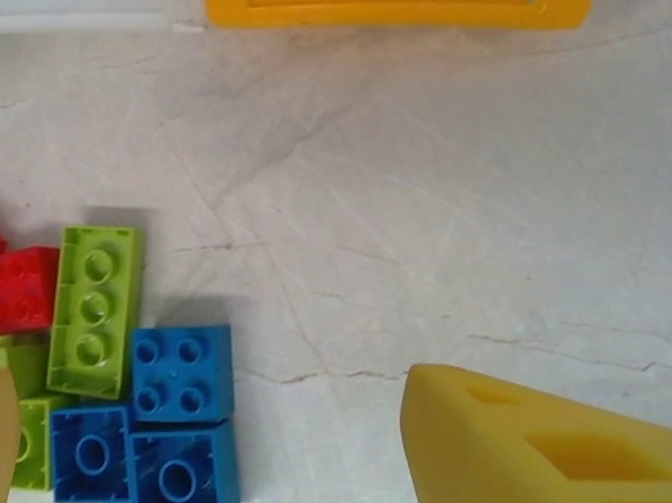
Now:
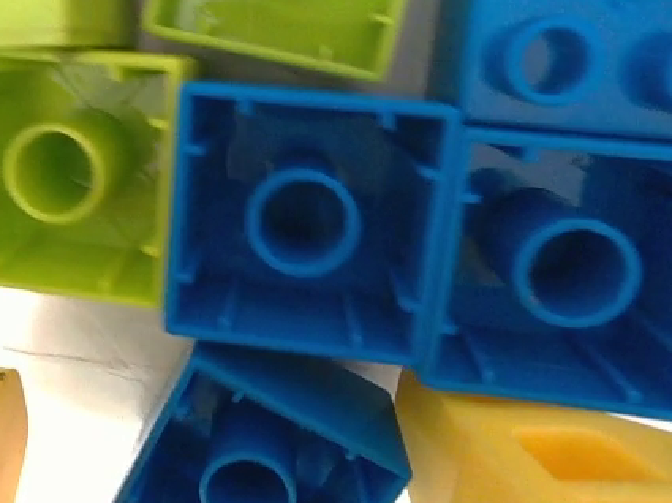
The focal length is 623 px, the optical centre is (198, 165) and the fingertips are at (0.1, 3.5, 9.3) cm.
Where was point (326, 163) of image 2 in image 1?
[102, 433]
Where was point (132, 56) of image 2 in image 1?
[33, 401]
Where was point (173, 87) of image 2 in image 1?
[46, 411]
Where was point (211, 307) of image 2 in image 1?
[68, 492]
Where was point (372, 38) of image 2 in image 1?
[116, 384]
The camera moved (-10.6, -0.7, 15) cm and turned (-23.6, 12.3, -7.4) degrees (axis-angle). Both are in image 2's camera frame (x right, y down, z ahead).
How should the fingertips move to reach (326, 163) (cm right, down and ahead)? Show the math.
Match in image 1: (102, 433)
Lens distortion: small
Corrected for the turn = (102, 433) rotated by (23.6, -12.3, 7.4) degrees = (-47, 146)
Shift in x = -47 − 326 = -373 px
Pixels from centre = -47 − 198 = -245 px
Depth = (focal length × move right − pixels from centre × move ahead) ÷ shift = (623 × (-10.6) − (-245) × 15) ÷ (-373) = (-6603.8 − (-3675)) ÷ (-373) = -2928.8 ÷ (-373) = 7.9 cm
Right of the camera = (x − centre x) × depth ÷ focal length = (326 − 198) × 7.9 ÷ 623 = 1.6 cm
Down from the camera = (y − centre y) × depth ÷ focal length = (163 − 165) × 7.9 ÷ 623 = 0.0 cm
From the fingertips = (right, down, depth) − fingertips = (1.6, 0.0, 7.9) − (0.1, 3.5, 9.3) = (1.5, -3.5, -1.4) cm
Would closing now pinch that exact spot? no
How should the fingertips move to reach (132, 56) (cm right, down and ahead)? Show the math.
Match in image 1: (33, 401)
Lens distortion: small
Corrected for the turn = (33, 401) rotated by (23.6, -12.3, 7.4) degrees = (-121, 110)
Shift in x = -121 − 132 = -253 px
Pixels from centre = -121 − 198 = -319 px
Depth = (focal length × move right − pixels from centre × move ahead) ÷ shift = (623 × (-10.6) − (-319) × 15) ÷ (-253) = (-6603.8 − (-4785)) ÷ (-253) = -1818.8 ÷ (-253) = 7.2 cm
Right of the camera = (x − centre x) × depth ÷ focal length = (132 − 198) × 7.2 ÷ 623 = -0.8 cm
Down from the camera = (y − centre y) × depth ÷ focal length = (56 − 165) × 7.2 ÷ 623 = -1.3 cm
From the fingertips = (right, down, depth) − fingertips = (-0.8, -1.3, 7.2) − (0.1, 3.5, 9.3) = (-0.9, -4.8, -2.1) cm
Would closing now pinch that exact spot? no
